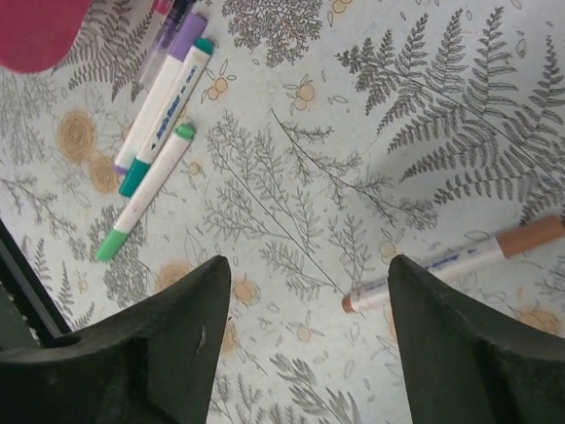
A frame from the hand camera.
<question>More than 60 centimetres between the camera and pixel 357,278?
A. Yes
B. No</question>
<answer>B</answer>
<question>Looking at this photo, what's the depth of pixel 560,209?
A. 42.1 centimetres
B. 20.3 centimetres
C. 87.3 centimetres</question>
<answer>B</answer>
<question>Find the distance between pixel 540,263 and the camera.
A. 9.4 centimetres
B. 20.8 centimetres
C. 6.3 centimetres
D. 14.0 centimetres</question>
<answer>B</answer>
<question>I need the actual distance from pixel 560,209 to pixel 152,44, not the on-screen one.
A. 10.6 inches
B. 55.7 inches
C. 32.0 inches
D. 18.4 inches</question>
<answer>A</answer>
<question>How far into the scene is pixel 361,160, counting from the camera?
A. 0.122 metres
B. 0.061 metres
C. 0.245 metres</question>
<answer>C</answer>
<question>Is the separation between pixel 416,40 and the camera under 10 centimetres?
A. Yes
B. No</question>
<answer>B</answer>
